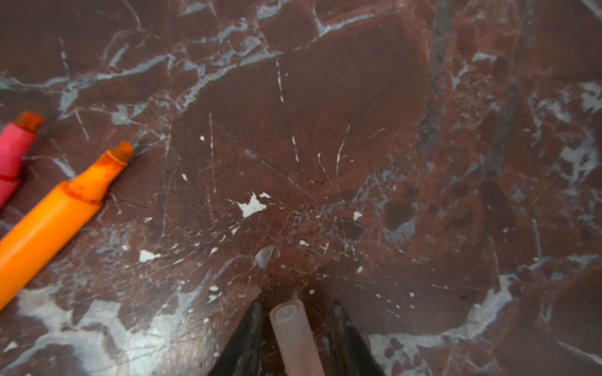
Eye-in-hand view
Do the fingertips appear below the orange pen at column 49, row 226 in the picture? yes
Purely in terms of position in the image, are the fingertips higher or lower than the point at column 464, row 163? lower
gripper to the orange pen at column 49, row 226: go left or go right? left
